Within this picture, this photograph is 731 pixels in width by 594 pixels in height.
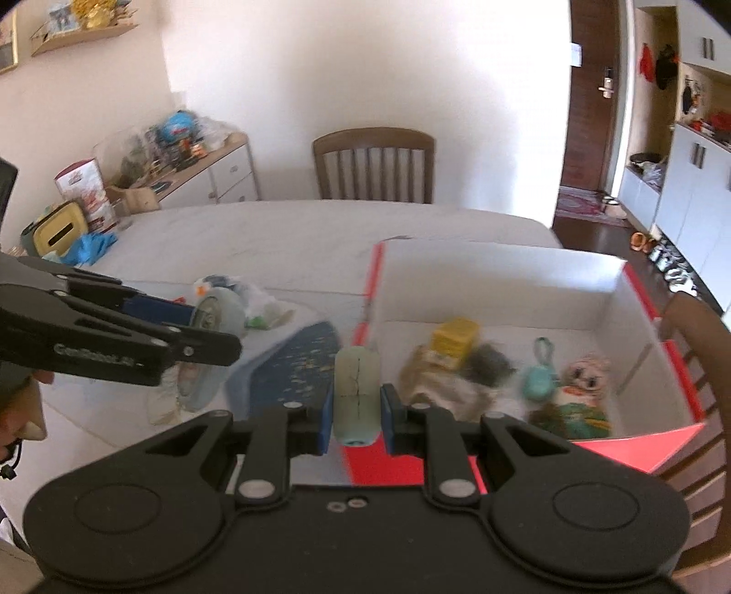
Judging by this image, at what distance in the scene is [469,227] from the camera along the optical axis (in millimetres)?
564

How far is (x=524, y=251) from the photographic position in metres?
0.315

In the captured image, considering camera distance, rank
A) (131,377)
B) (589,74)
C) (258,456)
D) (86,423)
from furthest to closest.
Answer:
(589,74) > (86,423) > (131,377) > (258,456)

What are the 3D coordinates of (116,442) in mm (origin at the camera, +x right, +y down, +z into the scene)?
(-275, 148, 295)

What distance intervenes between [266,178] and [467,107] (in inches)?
35.06

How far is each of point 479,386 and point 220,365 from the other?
0.737 ft

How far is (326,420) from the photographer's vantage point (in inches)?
4.13

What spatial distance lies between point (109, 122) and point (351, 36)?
0.942 meters

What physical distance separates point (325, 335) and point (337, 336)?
1.5 centimetres

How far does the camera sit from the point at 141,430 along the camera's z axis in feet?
1.017

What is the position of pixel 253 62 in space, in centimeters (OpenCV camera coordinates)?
(-41.2, -98.3, 103.0)

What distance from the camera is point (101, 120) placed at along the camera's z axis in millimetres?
818

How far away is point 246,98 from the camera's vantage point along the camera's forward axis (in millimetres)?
1144

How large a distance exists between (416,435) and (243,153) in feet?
4.714

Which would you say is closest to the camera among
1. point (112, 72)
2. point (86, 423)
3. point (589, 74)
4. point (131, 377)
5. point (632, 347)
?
point (131, 377)

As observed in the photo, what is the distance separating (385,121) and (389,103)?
0.077 metres

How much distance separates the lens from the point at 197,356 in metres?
0.164

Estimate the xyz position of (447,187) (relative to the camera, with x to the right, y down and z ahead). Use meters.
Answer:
(0.358, -0.499, 1.267)

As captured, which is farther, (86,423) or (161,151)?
(161,151)

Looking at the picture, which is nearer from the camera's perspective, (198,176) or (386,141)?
(198,176)

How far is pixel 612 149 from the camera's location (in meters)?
2.066

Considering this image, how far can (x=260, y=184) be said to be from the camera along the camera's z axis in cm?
140.7

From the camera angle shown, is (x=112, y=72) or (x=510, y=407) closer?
(x=510, y=407)
